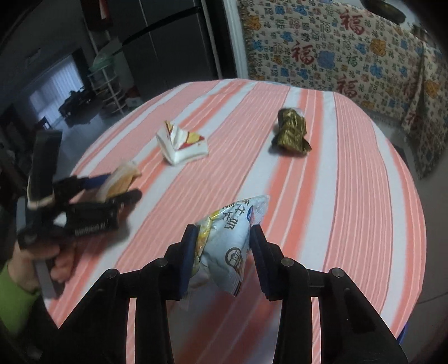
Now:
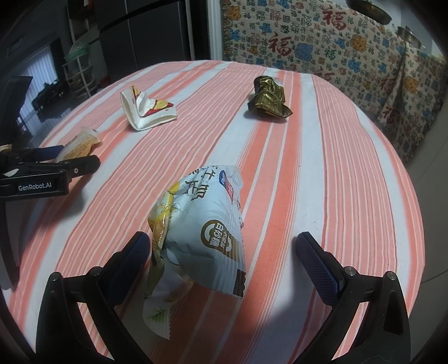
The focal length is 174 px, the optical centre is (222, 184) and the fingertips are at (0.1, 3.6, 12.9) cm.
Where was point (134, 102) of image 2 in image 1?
[169, 138]
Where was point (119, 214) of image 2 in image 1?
[164, 242]
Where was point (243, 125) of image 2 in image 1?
[267, 161]
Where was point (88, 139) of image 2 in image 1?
[129, 172]
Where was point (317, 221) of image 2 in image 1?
[320, 254]
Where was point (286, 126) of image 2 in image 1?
[305, 161]
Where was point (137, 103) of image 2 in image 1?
[171, 138]
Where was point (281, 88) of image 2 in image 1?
[303, 118]
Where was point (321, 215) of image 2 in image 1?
[324, 248]
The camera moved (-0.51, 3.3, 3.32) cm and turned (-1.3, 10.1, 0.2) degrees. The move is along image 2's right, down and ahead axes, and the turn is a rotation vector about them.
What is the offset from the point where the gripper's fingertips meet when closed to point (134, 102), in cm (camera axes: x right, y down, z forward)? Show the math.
In image 1: (169, 138)
Lens distortion: too large to triangulate
Depth: about 17.0 cm
Right of the camera: about -10.3 cm
Down from the camera: about -9.7 cm
Offset = (right, down, depth) - fingertips = (-10.3, -9.7, 17.0) - (0.1, 3.6, 12.9) = (-10.4, -13.3, 4.1) cm
Between the fingers? no
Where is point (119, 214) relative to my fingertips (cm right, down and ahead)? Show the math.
In image 1: (164, 242)
Lens distortion: too large to triangulate
Depth: about 12.0 cm
Right of the camera: about -8.2 cm
Down from the camera: about 2.4 cm
Offset = (right, down, depth) - fingertips = (-8.2, 2.4, 12.0) - (0.1, 3.6, 12.9) = (-8.3, -1.2, -0.9) cm
Between the fingers? no
